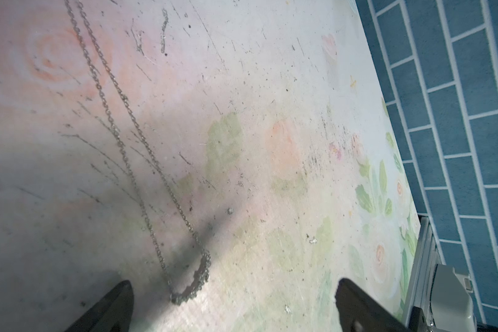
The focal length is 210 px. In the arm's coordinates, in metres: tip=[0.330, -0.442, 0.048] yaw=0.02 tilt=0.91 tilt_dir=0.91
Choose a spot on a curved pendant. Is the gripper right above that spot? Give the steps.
Curved pendant: pixel (205, 271)
Spot straight below the gripper: (200, 267)
Offset right in the image ~ 0.004 m
Offset up in the image ~ -0.003 m
Image right, in the arm's axes = (cos(yaw), sin(yaw)) = (cos(0.02), sin(0.02)) = (1.000, 0.020)
Image up, in the arm's axes = (-sin(yaw), cos(yaw)) = (-0.020, 1.000)
Move = offset right * image right + offset up * image up = 0.004 * (1.000, 0.020) + (-0.003) * (-0.020, 1.000) = (0.004, -0.003) m
Goal = tip + move = (0.330, -0.442) + (0.004, -0.003) = (0.334, -0.445) m
Length of the move = sqrt(0.004**2 + (-0.003)**2) = 0.005 m
Lined up (within 0.02 m)? 0.005 < 0.02, so yes
